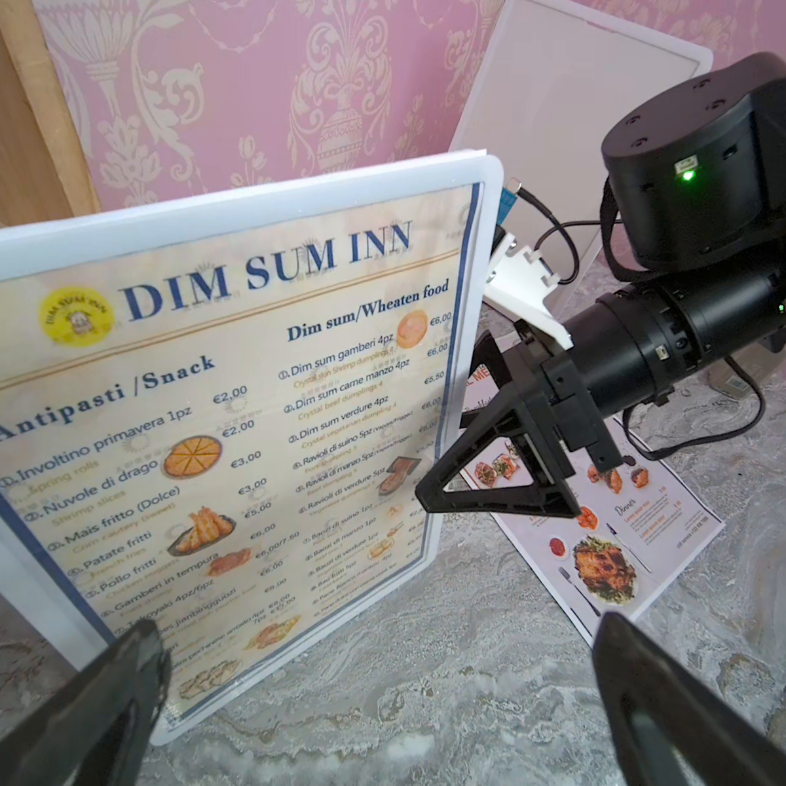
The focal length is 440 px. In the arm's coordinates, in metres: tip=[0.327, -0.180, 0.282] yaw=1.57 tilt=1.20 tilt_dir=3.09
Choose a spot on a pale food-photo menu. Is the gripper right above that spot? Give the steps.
Pale food-photo menu: pixel (628, 538)
Where the gripper would land: (325, 749)
Gap right in the picture ≈ 0.279 m
Gap up in the picture ≈ 0.154 m
Picture right, in the arm's axes = (cos(yaw), sin(yaw)) = (cos(1.57), sin(1.57)) = (0.001, 1.000)
Picture up, in the arm's axes = (-sin(yaw), cos(yaw)) = (-1.000, 0.001)
Move = gap right × picture right + gap up × picture up = 0.279 × (0.001, 1.000) + 0.154 × (-1.000, 0.001) = (-0.154, 0.279) m
New position = tip + move = (0.327, -0.180) + (-0.154, 0.279) = (0.173, 0.099) m
Length of the move = √((-0.154)² + 0.279²) = 0.319 m
Lined up (within 0.02 m)? 0.319 ≥ 0.02, so no
